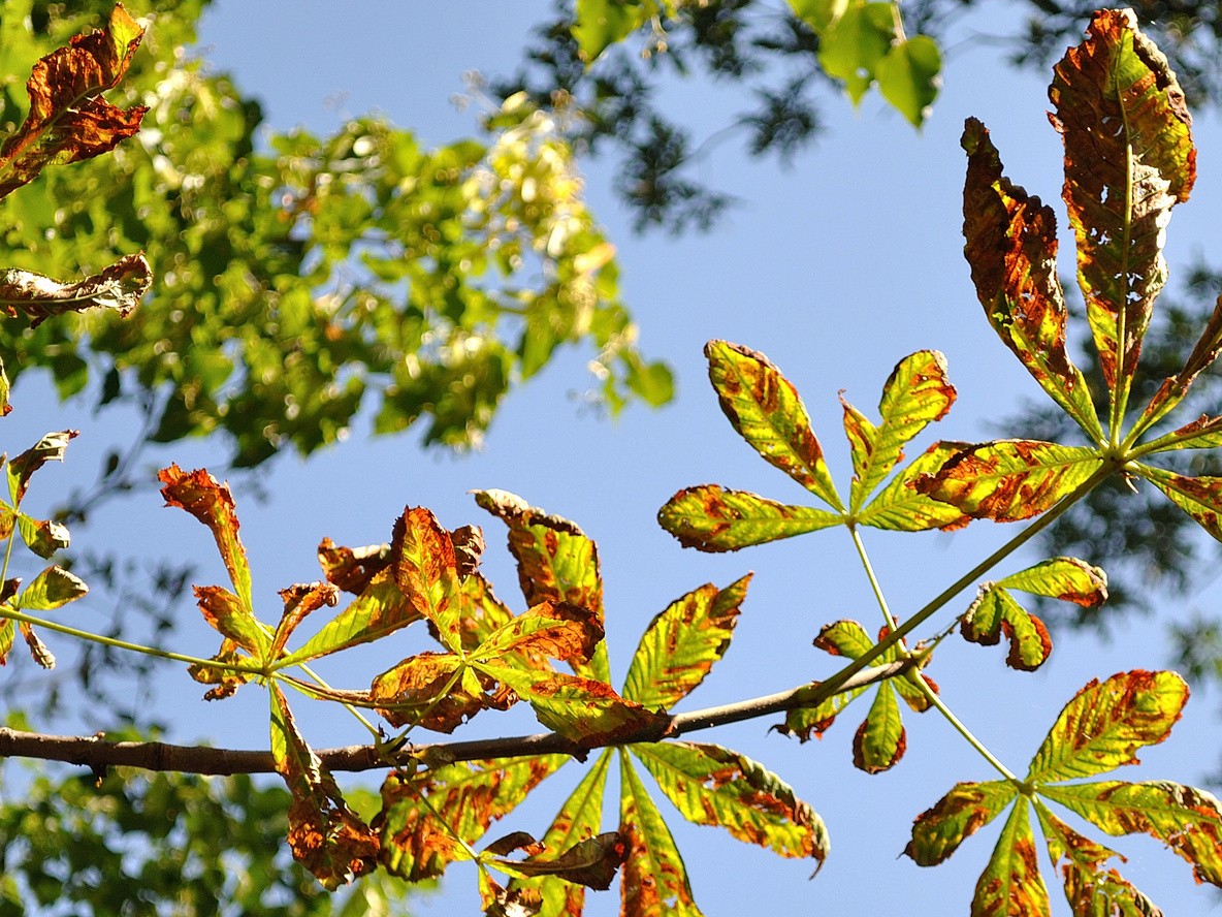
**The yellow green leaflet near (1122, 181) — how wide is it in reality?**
0.051 m

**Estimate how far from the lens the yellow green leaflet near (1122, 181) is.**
0.641 m

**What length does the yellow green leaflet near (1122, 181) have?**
0.161 m

